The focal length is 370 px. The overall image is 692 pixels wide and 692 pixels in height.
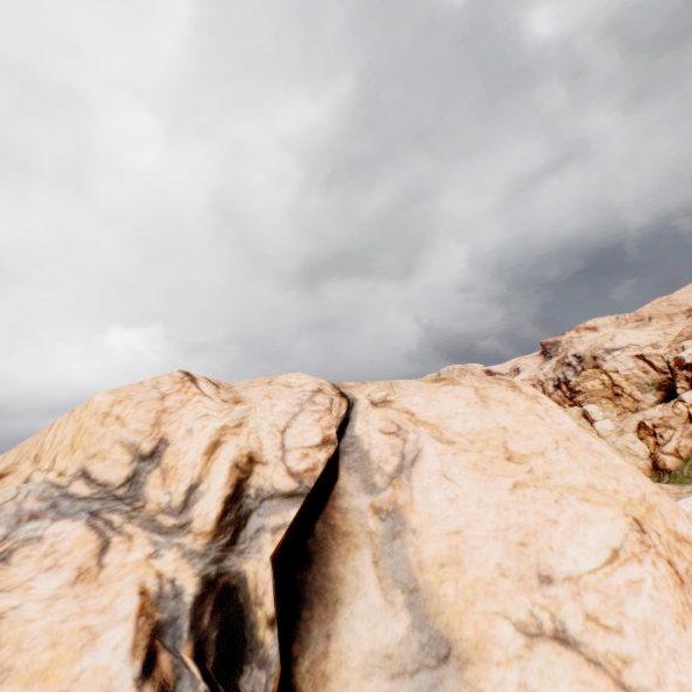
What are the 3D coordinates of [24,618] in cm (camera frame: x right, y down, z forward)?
(-315, 268, 357)

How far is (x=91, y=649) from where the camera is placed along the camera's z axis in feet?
11.7

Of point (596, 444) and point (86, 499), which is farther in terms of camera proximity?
point (596, 444)

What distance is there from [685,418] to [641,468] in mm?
6498

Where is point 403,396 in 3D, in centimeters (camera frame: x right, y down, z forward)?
(157, 143, 1028)

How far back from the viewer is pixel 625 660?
5575 mm

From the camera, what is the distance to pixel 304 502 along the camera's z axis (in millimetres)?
6209

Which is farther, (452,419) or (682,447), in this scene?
(682,447)

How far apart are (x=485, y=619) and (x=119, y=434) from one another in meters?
6.57

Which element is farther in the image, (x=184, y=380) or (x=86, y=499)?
(x=184, y=380)

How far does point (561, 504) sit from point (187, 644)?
714cm

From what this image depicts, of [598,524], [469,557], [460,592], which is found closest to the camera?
[460,592]

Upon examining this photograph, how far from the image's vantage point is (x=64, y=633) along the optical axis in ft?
11.7

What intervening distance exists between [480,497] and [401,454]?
1.79 m

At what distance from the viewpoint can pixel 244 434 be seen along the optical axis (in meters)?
6.46

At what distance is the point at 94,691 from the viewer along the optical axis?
3.35 m

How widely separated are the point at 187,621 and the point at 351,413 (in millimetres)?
5373

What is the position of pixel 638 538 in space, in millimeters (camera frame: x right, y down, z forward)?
(5572, 3701, 7265)

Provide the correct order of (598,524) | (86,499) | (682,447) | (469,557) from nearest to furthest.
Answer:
(86,499) < (469,557) < (598,524) < (682,447)

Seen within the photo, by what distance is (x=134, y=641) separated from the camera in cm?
375

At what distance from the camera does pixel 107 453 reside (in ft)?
19.2

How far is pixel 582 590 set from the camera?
6340 millimetres

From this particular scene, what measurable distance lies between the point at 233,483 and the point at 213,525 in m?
0.62
